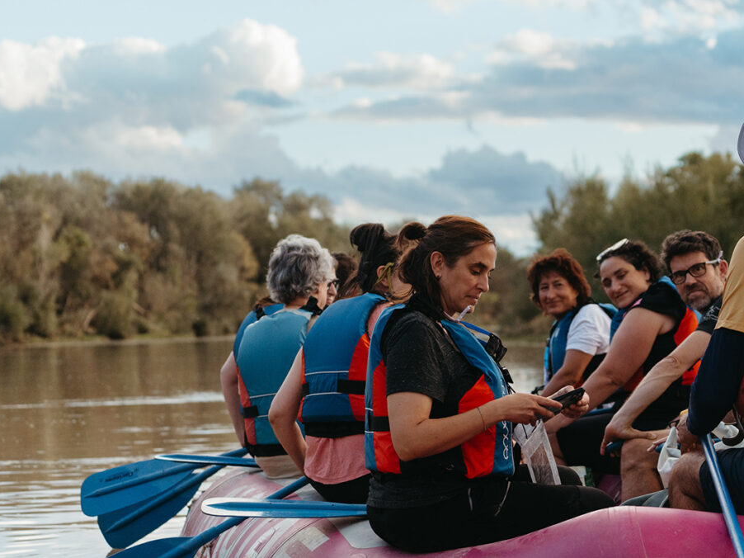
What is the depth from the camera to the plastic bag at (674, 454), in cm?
387.3
